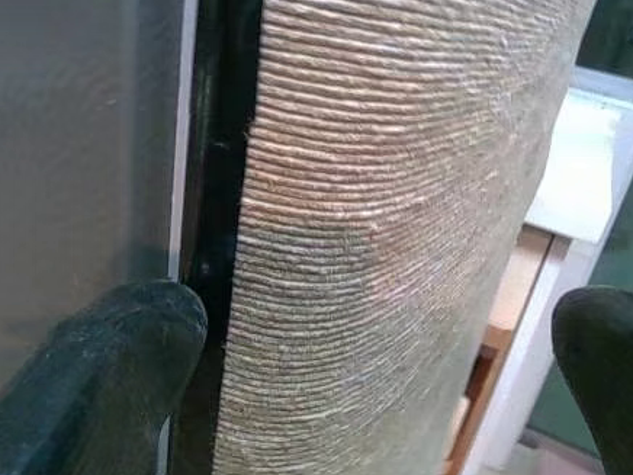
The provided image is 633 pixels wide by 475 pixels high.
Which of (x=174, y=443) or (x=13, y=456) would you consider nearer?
(x=13, y=456)

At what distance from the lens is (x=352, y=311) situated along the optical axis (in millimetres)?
122

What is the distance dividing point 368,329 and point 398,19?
6.7 cm

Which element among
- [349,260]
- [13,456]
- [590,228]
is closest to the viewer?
[13,456]

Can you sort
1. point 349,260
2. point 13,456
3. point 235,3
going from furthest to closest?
point 349,260
point 235,3
point 13,456

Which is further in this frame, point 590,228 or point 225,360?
point 590,228

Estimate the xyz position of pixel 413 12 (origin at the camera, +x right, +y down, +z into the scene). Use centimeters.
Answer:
(1.5, -3.4, 9.0)

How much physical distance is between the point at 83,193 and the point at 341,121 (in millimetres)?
55

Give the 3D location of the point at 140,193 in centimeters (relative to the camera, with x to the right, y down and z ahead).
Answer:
(-3.0, -0.7, 10.2)

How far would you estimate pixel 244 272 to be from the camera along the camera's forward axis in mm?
108

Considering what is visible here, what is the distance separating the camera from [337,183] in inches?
3.98

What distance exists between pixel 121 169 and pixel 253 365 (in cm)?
4.6

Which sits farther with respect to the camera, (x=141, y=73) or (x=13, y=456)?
(x=141, y=73)

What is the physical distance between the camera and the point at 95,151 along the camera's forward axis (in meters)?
0.107

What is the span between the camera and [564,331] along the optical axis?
99 mm

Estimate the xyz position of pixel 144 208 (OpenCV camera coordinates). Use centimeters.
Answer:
(-3.0, -0.5, 10.4)

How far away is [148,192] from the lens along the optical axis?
0.102 m

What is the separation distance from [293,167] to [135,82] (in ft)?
0.095

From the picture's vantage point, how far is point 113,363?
2.87 inches

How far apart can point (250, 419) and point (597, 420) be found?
0.070 metres

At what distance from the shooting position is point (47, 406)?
62mm

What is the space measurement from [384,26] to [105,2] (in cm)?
4.3

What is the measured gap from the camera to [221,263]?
0.108 m
